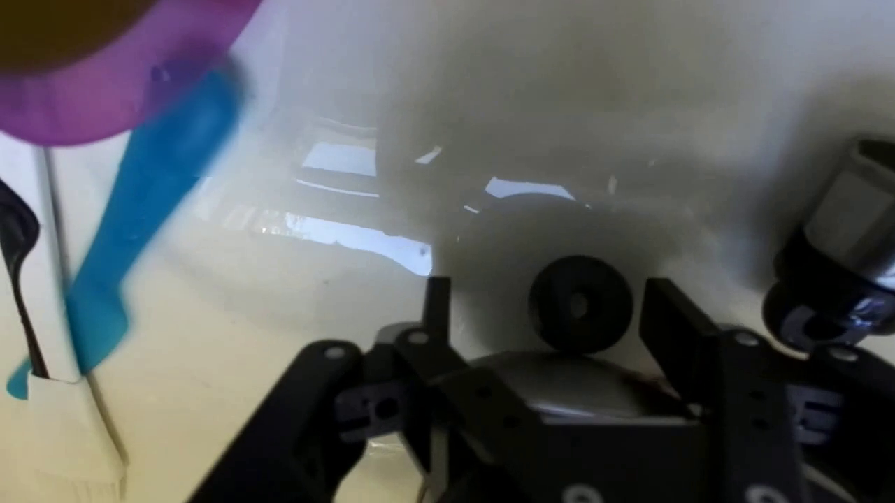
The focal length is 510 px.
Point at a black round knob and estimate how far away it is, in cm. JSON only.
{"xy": [594, 308], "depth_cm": 16.6}
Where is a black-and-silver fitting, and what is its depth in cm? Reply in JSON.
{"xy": [846, 251], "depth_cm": 13.3}
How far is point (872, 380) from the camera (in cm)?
10.5
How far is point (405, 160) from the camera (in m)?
0.150
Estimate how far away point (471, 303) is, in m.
0.178
